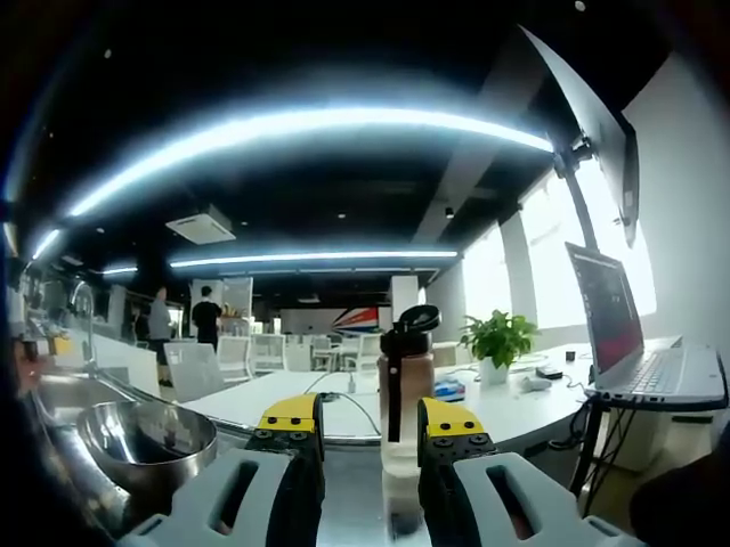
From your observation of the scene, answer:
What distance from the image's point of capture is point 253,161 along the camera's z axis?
2.283m

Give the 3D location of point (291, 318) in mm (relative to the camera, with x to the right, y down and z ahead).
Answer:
(-2050, 884, 5527)

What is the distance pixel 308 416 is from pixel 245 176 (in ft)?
10.477

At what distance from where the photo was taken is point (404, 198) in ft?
11.045

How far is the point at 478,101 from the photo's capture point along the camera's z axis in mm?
1634

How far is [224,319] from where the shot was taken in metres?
3.640

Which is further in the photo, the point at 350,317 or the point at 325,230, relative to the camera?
the point at 350,317

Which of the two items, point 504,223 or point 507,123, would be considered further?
point 504,223

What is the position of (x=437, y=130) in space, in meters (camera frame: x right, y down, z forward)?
(0.638, -1.594, 2.123)

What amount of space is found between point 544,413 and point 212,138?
9.885ft

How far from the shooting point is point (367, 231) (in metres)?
4.226

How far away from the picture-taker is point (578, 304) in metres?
2.046

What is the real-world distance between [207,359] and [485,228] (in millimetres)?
4660

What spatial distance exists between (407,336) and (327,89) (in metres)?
2.257

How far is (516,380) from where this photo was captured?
0.864m

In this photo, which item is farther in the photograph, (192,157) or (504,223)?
(504,223)

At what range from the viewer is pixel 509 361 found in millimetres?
819
